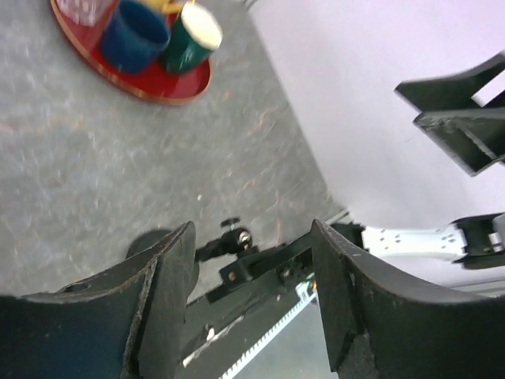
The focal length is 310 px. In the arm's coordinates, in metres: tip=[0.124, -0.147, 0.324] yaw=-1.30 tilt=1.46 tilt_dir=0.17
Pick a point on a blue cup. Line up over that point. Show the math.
Blue cup: at (136, 37)
Spot straight below the gripper: (65, 312)
Gap right in the image ≈ -0.039 m (measured in the arm's xy plane; from this camera angle, the point appears right of the landing spot)
Gap up in the image ≈ 0.365 m
Image right, in the arm's axes = (cos(yaw), sin(yaw)) = (cos(-1.30), sin(-1.30)) = (0.267, -0.964)
Image up, in the arm's axes = (-sin(yaw), cos(yaw)) = (0.964, 0.267)
Move = gap right × image right + gap up × image up = -0.039 × (0.267, -0.964) + 0.365 × (0.964, 0.267) = (0.341, 0.135) m
New position = tip + move = (0.124, -0.147) + (0.341, 0.135) = (0.465, -0.012) m
Distance to move = √(0.341² + 0.135²) = 0.367 m
Lined up before moving (within 0.02 m)? 0.367 ≥ 0.02, so no
